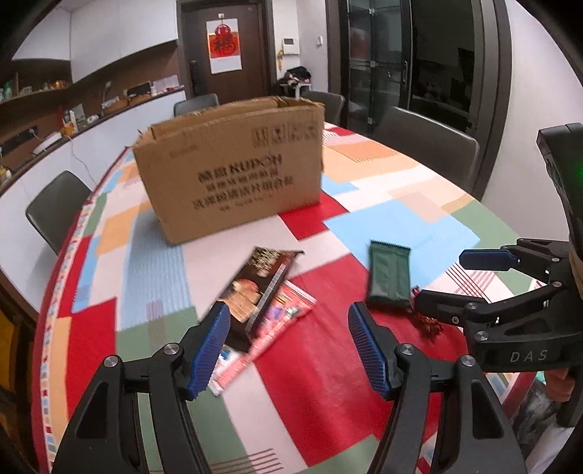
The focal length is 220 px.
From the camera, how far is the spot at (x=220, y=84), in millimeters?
about 1859 millimeters
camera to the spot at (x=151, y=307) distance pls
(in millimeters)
about 216 millimeters
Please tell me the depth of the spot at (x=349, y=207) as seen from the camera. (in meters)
about 0.333 meters
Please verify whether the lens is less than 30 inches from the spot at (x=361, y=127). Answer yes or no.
no
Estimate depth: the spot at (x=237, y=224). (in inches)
about 12.0 inches
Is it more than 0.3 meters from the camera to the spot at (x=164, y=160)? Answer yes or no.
no
